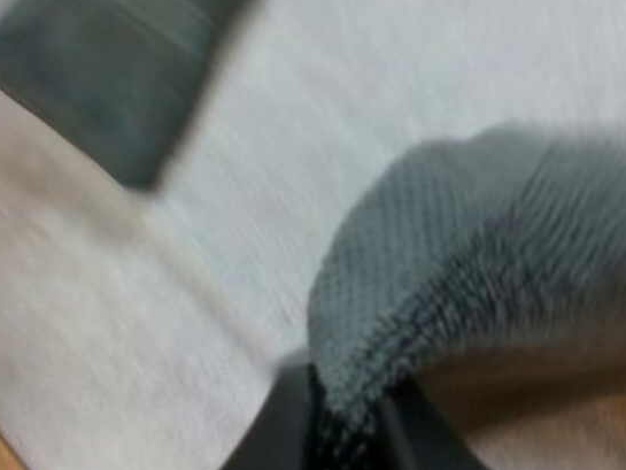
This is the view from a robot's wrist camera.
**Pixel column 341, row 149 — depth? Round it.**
36 cm

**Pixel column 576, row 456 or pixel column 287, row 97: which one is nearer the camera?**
pixel column 576, row 456

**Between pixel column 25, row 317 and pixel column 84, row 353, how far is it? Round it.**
5 cm

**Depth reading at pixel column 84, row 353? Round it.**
39 cm

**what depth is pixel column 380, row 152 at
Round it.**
35 cm

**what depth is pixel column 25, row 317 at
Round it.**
41 cm

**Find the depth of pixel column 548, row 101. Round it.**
32 cm

